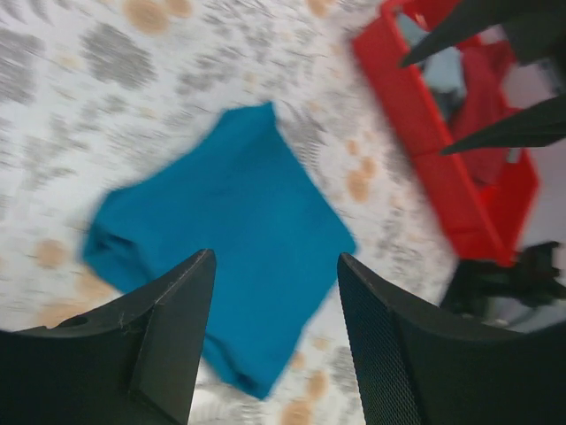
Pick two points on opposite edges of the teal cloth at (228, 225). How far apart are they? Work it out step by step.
Actual size ≈ 20.8 cm
Opposite edges: (163, 171), (320, 303)
Apparent size = sqrt((320 - 163)^2 + (303 - 171)^2) = 205 px
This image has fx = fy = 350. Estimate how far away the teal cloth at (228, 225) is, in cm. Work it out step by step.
Distance from the camera = focal length * actual size / apparent size = 350 * 20.8 / 205 = 35.5 cm
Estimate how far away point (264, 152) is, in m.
0.375
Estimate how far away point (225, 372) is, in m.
0.305
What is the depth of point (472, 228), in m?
0.540
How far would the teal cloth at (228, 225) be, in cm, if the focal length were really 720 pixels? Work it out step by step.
Distance from the camera = focal length * actual size / apparent size = 720 * 20.8 / 205 = 73.1 cm
